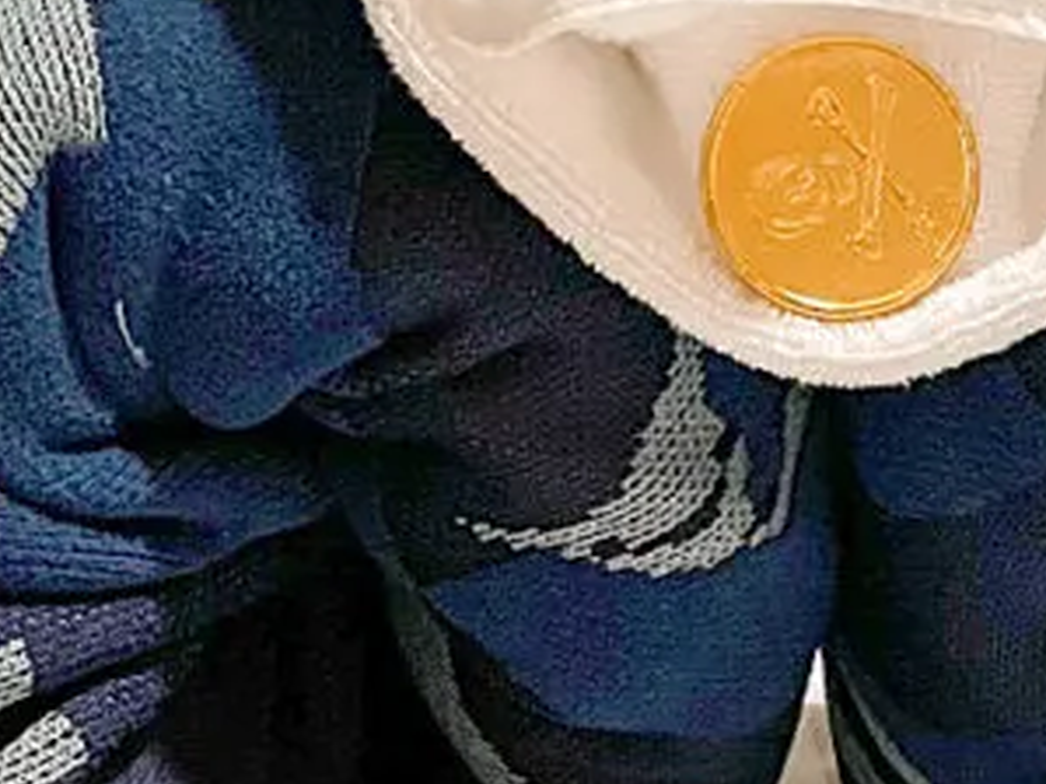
Report the point-to-point distance between the spot at pixel (383, 288) and the coin on towel chest at (841, 180). Report lengths in metres. Just the number.
Answer:
0.068
How far is the coin on towel chest at (841, 180) from where the picture was taken (metres)? Just the number.
Answer:
0.651
Can you estimate how far the spot at pixel (509, 572) is from the spot at pixel (869, 113) (metres)? Just the number.
Answer:
0.104
Could you estimate how far the spot at pixel (869, 113) is from the camera (metres)? Just the number.
Answer:
0.650
